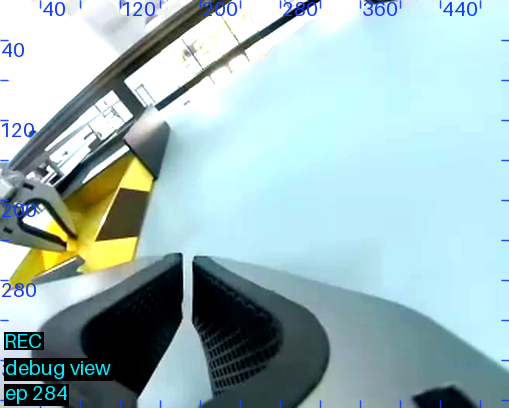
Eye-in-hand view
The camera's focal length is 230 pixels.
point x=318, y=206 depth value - 0.165 meters.
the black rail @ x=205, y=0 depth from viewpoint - 0.565 meters.
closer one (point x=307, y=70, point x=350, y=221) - Point x=350, y=221.
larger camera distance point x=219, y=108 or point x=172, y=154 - Point x=219, y=108.
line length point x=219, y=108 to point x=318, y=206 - 0.337 meters.
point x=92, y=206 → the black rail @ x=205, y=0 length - 0.718 meters.
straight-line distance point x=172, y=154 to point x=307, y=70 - 0.258 meters.
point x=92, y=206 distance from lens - 0.356 meters.
